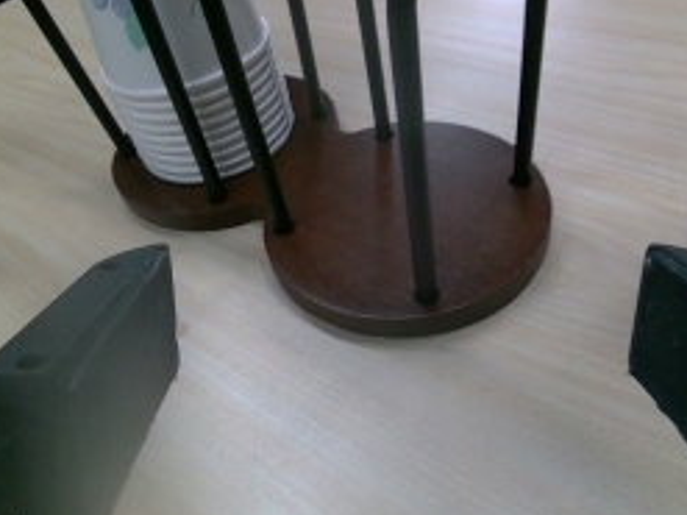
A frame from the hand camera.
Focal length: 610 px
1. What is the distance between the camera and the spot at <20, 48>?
about 16.7 in
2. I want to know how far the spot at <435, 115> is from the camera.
about 11.2 in
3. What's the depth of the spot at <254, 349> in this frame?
about 8.1 in
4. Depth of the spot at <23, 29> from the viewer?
about 17.7 in
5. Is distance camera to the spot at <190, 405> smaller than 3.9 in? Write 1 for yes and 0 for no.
0
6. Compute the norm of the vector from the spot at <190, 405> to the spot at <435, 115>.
about 6.7 in
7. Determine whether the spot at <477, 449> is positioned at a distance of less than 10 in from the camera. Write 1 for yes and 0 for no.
1
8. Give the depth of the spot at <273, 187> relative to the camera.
about 8.4 in
